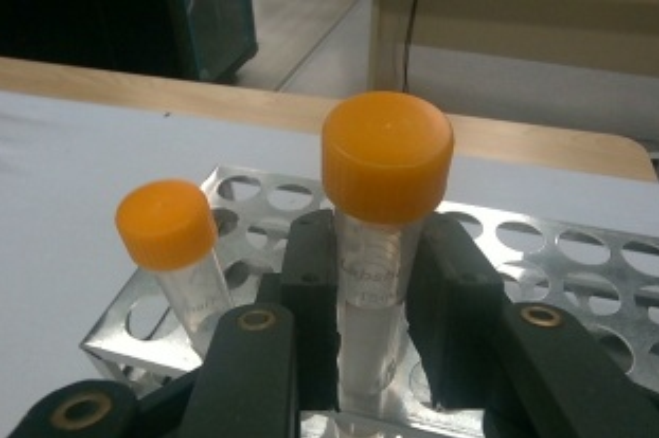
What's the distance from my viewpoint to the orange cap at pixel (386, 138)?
Roughly 64 mm from the viewpoint.
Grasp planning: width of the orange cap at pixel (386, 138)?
I'd say 18 mm.
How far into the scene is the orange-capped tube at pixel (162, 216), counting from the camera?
It's about 101 mm away.
